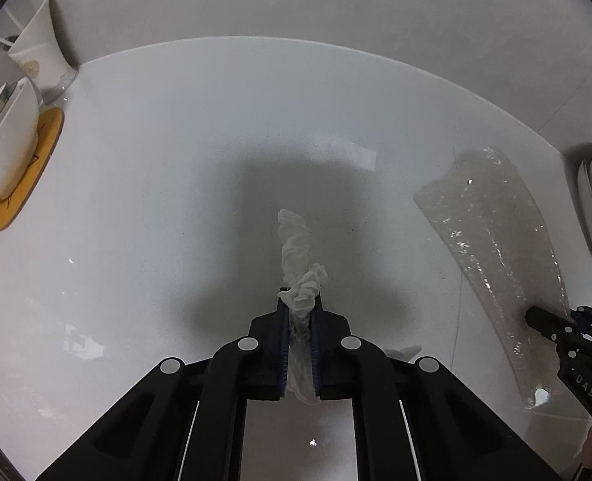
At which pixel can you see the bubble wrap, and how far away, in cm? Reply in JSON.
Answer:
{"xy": [495, 230], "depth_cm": 15.6}

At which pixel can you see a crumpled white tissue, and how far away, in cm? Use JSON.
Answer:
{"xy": [297, 263], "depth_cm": 11.3}

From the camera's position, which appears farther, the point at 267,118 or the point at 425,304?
the point at 267,118

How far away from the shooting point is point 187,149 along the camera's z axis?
0.549 feet

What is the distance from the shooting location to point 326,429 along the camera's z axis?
11.7 centimetres

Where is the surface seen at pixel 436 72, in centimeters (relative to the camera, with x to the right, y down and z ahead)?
(16.5, -19.8, 21.1)

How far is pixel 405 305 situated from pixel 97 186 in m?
0.248

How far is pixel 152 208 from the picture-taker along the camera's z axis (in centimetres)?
15.2

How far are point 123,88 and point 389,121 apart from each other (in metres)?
0.283

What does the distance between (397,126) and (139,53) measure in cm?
33.7

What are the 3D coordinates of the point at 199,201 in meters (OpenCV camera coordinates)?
(-0.063, -0.025, 0.155)

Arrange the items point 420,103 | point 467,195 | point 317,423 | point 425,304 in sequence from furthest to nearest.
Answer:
point 420,103 > point 467,195 > point 425,304 > point 317,423

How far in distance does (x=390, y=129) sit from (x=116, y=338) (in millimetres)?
258

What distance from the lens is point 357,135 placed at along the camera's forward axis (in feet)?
0.581

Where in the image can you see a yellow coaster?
(31,173)

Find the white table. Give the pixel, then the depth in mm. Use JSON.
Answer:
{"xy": [158, 173], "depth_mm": 160}

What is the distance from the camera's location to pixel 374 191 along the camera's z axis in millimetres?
163

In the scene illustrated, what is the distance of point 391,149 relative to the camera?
17.5 centimetres

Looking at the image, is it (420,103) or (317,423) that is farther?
(420,103)

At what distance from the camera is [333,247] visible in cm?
15.0

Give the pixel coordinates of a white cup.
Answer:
(42, 55)

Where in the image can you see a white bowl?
(2, 157)

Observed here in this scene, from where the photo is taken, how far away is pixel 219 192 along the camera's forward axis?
15.8 cm
